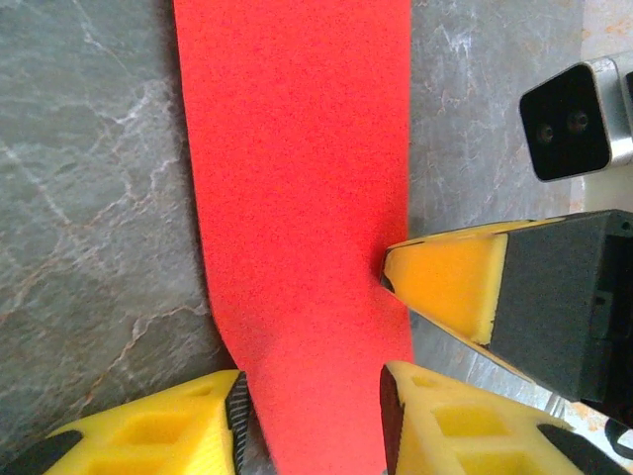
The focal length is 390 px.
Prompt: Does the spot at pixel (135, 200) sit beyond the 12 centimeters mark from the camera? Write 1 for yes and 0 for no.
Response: 0

